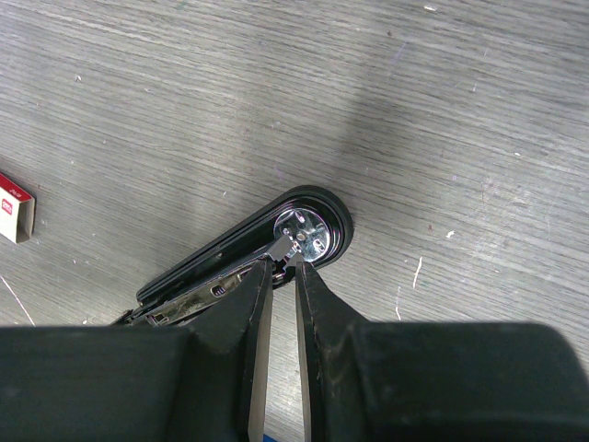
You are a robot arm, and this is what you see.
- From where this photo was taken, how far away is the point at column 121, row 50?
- 181 mm.
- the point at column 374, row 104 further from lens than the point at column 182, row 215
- No.
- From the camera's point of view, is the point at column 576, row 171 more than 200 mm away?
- No.
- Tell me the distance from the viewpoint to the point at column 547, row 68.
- 127 mm.
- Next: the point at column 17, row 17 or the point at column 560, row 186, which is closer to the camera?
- The point at column 560, row 186.
